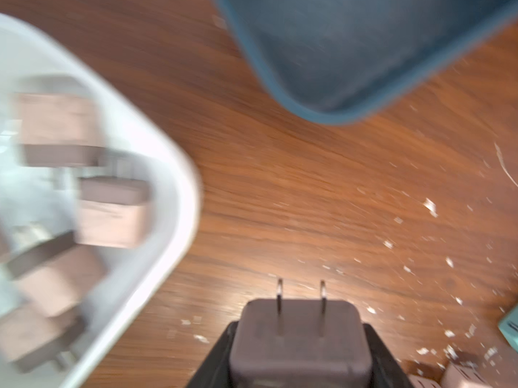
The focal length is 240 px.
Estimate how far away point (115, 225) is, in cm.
17.3
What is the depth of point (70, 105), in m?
0.163
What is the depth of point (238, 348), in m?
0.070
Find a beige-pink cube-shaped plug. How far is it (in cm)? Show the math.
Position in the image: (61, 136)
Edges: (59, 94), (59, 166)
Size in pixels = 166 - 94 = 72 px
Actual size ~ 4.6 cm
Depth = focal length * actual size / size in pixels = 240 * 4.6 / 72 = 15.3 cm
